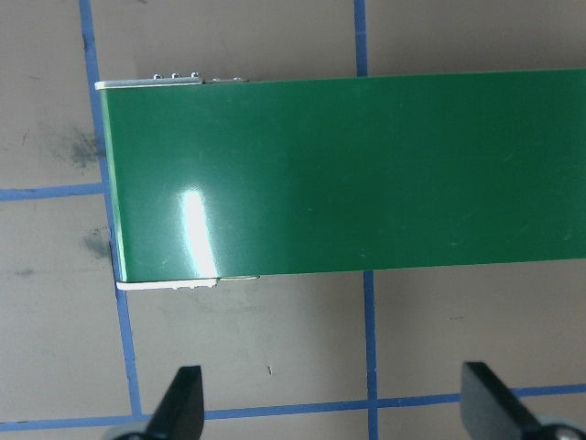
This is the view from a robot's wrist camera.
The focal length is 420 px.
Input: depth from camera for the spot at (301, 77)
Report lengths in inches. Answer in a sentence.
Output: Seen from the camera, the spot at (301, 77) lies at a depth of 15.1 in.
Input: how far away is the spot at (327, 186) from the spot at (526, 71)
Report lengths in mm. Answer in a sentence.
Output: Going straight from the spot at (526, 71) to the spot at (327, 186) covers 175 mm.
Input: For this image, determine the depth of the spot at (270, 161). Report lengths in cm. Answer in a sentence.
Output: Measured from the camera, the spot at (270, 161) is 32.6 cm away.
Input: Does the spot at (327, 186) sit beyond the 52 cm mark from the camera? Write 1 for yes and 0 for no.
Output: 0
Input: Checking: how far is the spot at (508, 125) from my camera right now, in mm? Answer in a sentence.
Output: The distance between the lens and the spot at (508, 125) is 326 mm.
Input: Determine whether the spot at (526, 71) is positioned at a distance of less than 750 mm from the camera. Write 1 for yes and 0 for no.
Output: 1
